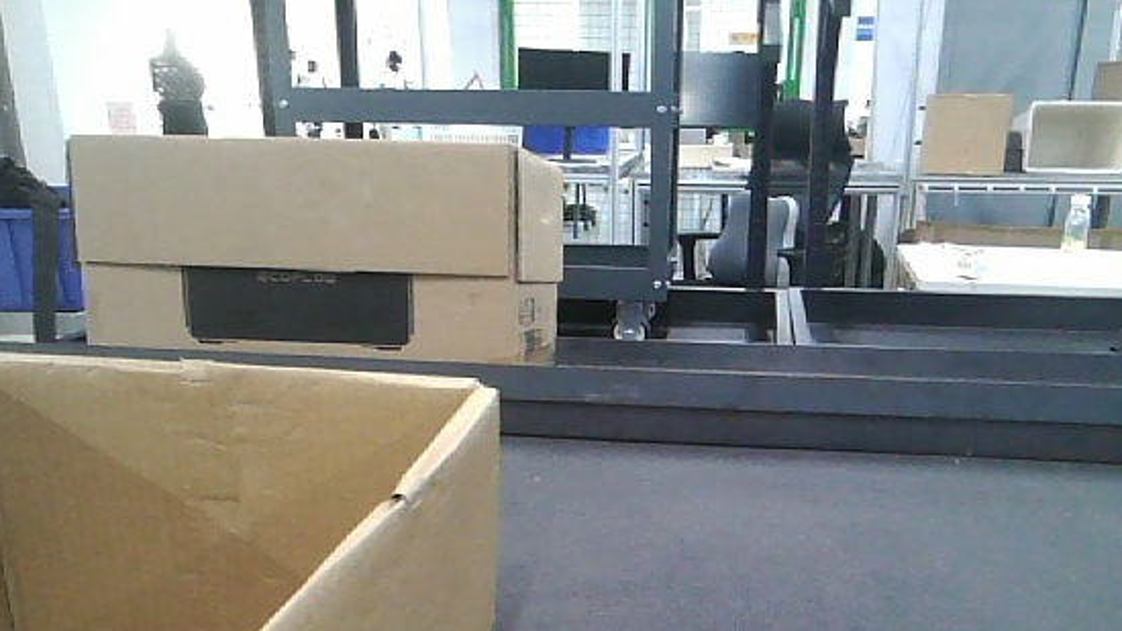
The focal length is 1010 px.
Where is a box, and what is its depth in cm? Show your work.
Location: (284, 246)
Edge pixels: (80, 242), (561, 254)
Apparent size = √((561 - 80)² + (254 - 242)²) = 481 px
Actual size ≈ 50.7 cm
Depth = focal length × actual size / apparent size = 1010 × 50.7 / 481 = 106.5 cm
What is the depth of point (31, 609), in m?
0.648
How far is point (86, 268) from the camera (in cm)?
107.1
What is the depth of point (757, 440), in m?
1.017
